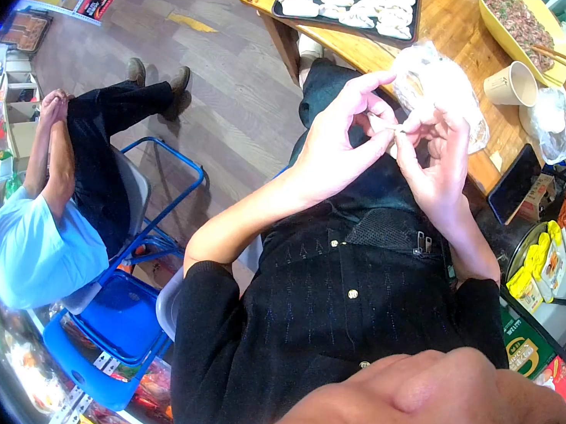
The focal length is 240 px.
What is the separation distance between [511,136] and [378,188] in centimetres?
29.2

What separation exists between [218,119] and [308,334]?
3.254 ft

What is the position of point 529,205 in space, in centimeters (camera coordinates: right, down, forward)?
(103.4, -2.5, 58.3)

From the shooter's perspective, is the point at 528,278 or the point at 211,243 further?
the point at 528,278

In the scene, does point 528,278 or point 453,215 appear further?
point 528,278

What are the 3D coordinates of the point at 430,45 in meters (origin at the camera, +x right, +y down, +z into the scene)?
(0.217, -0.260, 0.240)

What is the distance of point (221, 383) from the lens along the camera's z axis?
0.174 meters

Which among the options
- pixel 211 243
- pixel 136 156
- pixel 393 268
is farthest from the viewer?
pixel 136 156

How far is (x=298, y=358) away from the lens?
7.57 inches

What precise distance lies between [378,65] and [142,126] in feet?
4.007

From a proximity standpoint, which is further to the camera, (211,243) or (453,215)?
(211,243)

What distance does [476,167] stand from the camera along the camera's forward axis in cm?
29.3

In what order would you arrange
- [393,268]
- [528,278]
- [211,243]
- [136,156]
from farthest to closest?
[136,156], [528,278], [211,243], [393,268]

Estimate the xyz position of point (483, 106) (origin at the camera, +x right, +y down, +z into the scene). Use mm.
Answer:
(333, -183, 261)

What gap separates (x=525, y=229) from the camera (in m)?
0.579

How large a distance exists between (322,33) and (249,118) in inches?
28.49

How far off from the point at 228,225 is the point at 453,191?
26.2cm

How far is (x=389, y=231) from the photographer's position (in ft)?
1.076

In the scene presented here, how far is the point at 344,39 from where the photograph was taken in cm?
28.1

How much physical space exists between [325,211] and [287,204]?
0.585 ft

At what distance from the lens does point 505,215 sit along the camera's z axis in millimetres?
293

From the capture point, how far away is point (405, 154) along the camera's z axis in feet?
0.648

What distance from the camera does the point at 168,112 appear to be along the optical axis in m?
0.988
